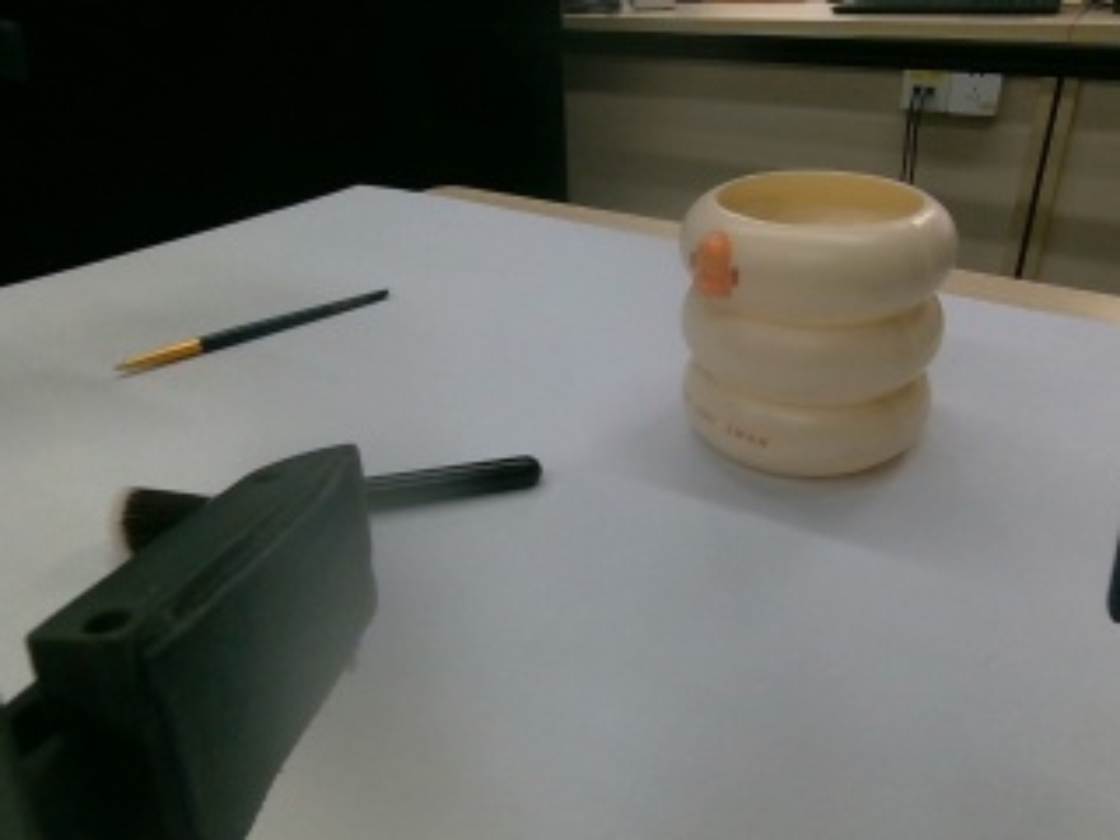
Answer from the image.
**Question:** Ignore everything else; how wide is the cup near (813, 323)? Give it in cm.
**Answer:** 9.6 centimetres, roughly.

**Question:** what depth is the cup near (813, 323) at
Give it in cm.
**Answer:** Its depth is about 25.9 centimetres.

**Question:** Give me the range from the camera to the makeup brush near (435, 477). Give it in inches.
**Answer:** 11.3 inches or so.

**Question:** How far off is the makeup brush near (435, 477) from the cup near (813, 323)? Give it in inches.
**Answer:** I'd say 5.9 inches.

